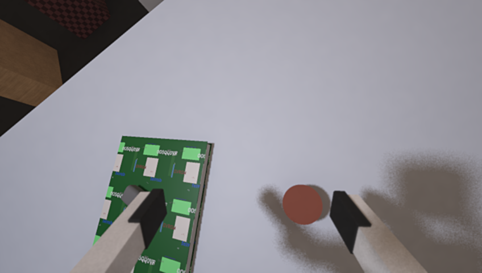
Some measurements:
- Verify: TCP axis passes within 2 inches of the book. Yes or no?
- no
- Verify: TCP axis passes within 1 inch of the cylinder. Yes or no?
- no
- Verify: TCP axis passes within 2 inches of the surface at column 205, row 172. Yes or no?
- no
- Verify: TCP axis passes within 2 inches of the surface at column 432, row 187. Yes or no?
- no
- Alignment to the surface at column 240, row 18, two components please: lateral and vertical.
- 0.4 inches left, then 5.1 inches up
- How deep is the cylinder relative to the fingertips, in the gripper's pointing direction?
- roughly 2.0 inches
